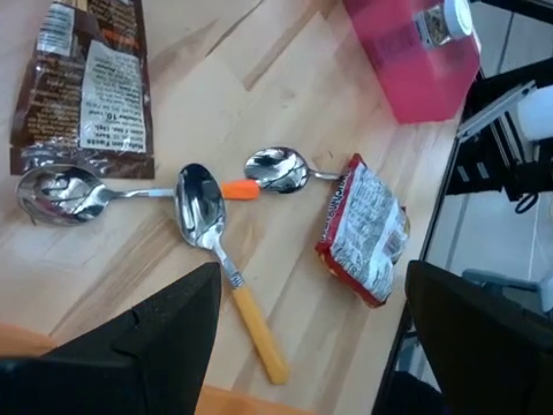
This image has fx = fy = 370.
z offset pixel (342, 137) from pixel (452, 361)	323 mm
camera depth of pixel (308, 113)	369 mm
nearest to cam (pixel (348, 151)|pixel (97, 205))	pixel (97, 205)
